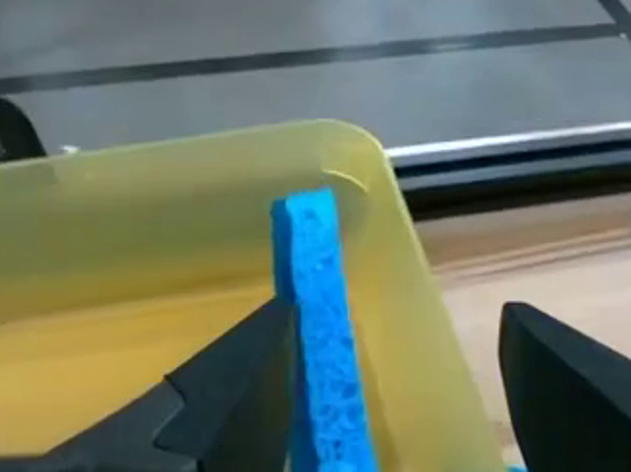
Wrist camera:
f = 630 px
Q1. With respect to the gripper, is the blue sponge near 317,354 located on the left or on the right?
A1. Left.

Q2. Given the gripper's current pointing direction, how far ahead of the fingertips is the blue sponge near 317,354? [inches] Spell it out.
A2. One inch.

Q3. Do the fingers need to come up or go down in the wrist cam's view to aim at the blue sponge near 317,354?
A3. Down.

